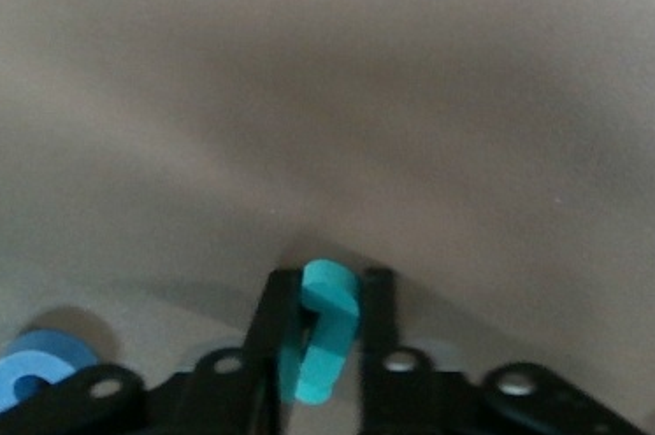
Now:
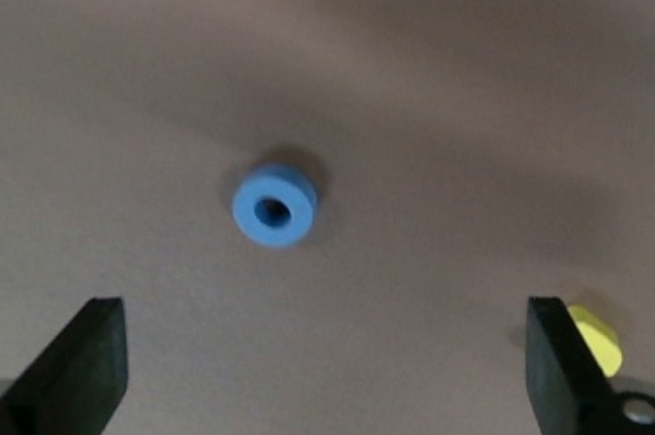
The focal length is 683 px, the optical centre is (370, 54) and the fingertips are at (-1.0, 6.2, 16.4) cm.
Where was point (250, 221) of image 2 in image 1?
[5, 402]
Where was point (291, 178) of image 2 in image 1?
[64, 351]
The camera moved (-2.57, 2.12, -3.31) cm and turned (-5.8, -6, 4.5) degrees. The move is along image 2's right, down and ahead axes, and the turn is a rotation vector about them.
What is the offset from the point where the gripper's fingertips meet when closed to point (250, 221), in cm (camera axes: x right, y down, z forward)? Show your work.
Match in image 1: (5, 402)
Lens distortion: small
Without the rotation = (5, 402) rotated by (5.8, 6, -4.5) degrees = (129, 328)
Parallax in x = 129 - 250 = -121 px
Pixels from centre = 129 - 370 = -241 px
Depth = (focal length * move right - pixels from centre * move ahead) / parallax = (683 * (-2.57) - (-241) * (-3.31)) / (-121) = (-1755.31 - 797.71) / (-121) = -2553.02 / (-121) = 21.1 cm
Right of the camera = (x - centre x) * depth / focal length = (250 - 370) * 21.1 / 683 = -3.7 cm
Down from the camera = (y - centre y) * depth / focal length = (221 - 54) * 21.1 / 683 = 5.2 cm
Offset = (right, down, depth) - fingertips = (-3.7, 5.2, 21.1) - (-1.0, 6.2, 16.4) = (-2.7, -1.0, 4.7) cm
Would closing now pinch that exact spot? no
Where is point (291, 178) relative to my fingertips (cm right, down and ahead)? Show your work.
Match in image 1: (64, 351)
Lens distortion: small
Without the rotation = (64, 351) rotated by (5.8, 6, -4.5) degrees = (175, 281)
Parallax in x = 175 - 291 = -116 px
Pixels from centre = 175 - 370 = -195 px
Depth = (focal length * move right - pixels from centre * move ahead) / parallax = (683 * (-2.57) - (-195) * (-3.31)) / (-116) = (-1755.31 - 645.45) / (-116) = -2400.76 / (-116) = 20.7 cm
Right of the camera = (x - centre x) * depth / focal length = (291 - 370) * 20.7 / 683 = -2.4 cm
Down from the camera = (y - centre y) * depth / focal length = (178 - 54) * 20.7 / 683 = 3.8 cm
Offset = (right, down, depth) - fingertips = (-2.4, 3.8, 20.7) - (-1.0, 6.2, 16.4) = (-1.4, -2.4, 4.3) cm
Would closing now pinch that exact spot? no
